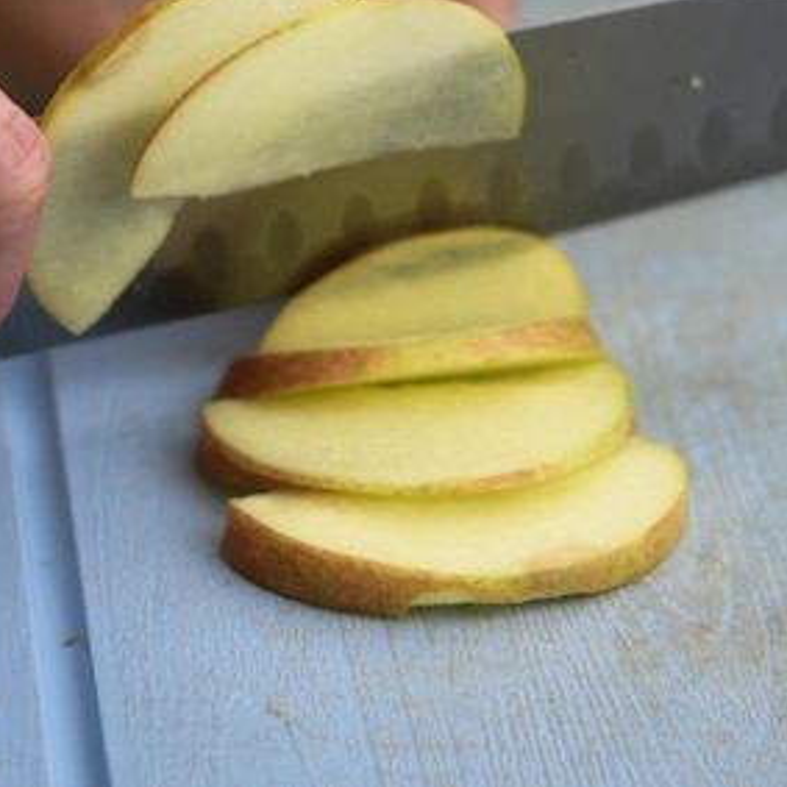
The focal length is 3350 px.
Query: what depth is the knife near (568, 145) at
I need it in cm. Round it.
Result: 56 cm
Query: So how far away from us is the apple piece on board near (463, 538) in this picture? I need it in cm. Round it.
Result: 51 cm
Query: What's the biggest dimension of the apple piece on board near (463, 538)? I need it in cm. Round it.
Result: 7 cm
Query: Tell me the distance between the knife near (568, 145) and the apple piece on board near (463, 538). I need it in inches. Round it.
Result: 3 in
